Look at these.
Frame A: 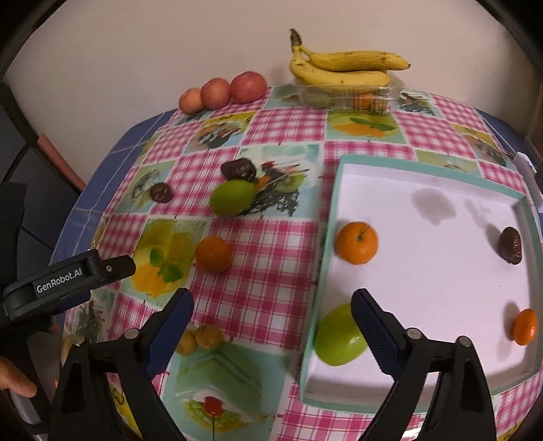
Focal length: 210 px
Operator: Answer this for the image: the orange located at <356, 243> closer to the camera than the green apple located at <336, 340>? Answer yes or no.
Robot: no
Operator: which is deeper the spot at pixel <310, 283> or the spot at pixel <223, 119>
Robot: the spot at pixel <223, 119>
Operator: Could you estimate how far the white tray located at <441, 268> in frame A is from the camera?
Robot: 14.4 centimetres
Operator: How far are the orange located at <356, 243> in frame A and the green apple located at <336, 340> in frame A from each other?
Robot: 7.5 centimetres
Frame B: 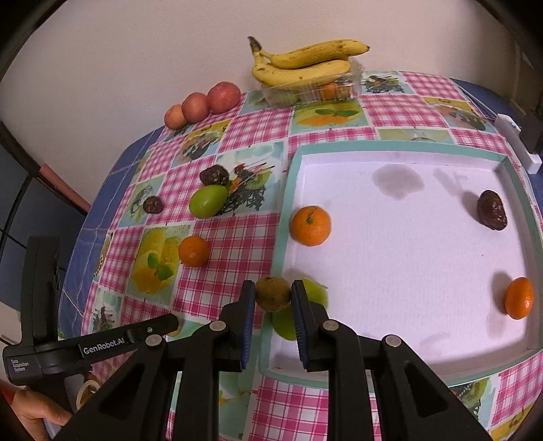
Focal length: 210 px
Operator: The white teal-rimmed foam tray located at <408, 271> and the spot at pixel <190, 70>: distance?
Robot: 60.5 centimetres
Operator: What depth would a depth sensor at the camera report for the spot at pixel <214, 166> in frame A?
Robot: 28.9 centimetres
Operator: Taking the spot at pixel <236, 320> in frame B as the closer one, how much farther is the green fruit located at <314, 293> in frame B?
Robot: 6.0 centimetres
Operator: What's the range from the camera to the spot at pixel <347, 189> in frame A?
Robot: 21.0 centimetres
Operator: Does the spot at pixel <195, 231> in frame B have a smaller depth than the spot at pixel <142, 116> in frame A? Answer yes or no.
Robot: yes
